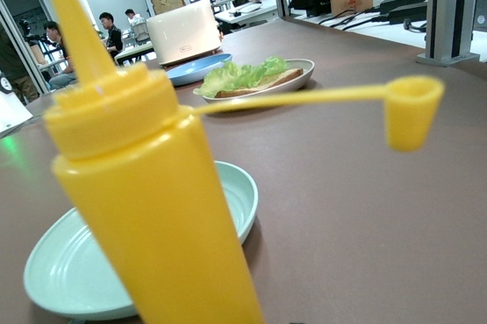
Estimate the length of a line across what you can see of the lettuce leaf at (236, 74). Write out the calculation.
Physical span ≈ 14.6 cm
Endpoints: (203, 82), (286, 63)
Span in pixels = √((286 - 203)² + (82 - 63)²) = 85 px
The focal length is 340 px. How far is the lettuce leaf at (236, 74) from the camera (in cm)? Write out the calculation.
Distance = focal length × physical span / span in pixels = 340 × 14.6 / 85 = 58.4 cm
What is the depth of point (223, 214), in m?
0.10
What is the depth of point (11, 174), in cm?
60.1
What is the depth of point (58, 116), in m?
0.08
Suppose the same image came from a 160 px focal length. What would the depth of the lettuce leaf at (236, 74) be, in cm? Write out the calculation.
Distance = focal length × physical span / span in pixels = 160 × 14.6 / 85 = 27.5 cm
